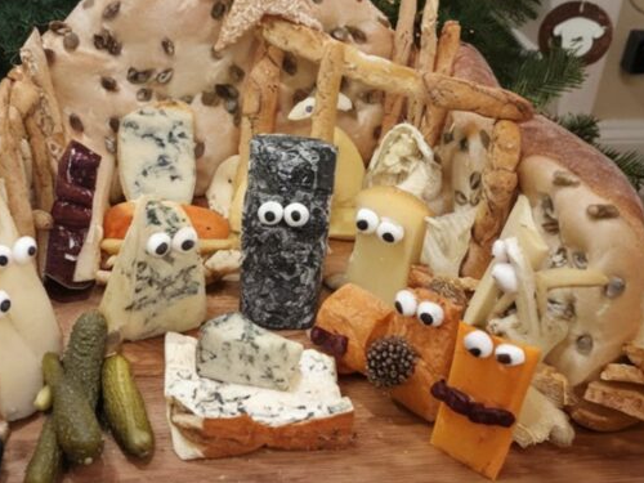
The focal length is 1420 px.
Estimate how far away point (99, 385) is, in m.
0.704
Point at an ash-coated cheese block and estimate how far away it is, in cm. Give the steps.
Pixel: (285, 228)
Edges: (277, 329), (293, 135)
Apparent span = √((293 - 277)² + (329 - 135)²) = 195 px
Real span ≈ 10.1 cm
Depth = focal length × real span / apparent span = 1420 × 10.1 / 195 = 73.5 cm
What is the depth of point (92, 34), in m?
0.810
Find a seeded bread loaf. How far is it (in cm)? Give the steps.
Pixel: (183, 34)
Edges: (47, 54), (389, 26)
Apparent span = √((389 - 47)² + (54 - 26)²) = 343 px
Real span ≈ 19.7 cm
Depth = focal length × real span / apparent span = 1420 × 19.7 / 343 = 81.6 cm
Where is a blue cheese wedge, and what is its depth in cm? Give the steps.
Pixel: (251, 408)
Edges: (165, 401), (353, 417)
Apparent span = √((353 - 165)² + (417 - 401)²) = 189 px
Real span ≈ 9.1 cm
Depth = focal length × real span / apparent span = 1420 × 9.1 / 189 = 68.4 cm
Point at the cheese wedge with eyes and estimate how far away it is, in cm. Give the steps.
Pixel: (156, 274)
Edges: (144, 338), (168, 202)
Apparent span = √((168 - 144)² + (338 - 202)²) = 138 px
Real span ≈ 7.1 cm
Depth = focal length × real span / apparent span = 1420 × 7.1 / 138 = 73.1 cm
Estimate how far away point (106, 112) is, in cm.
81.8
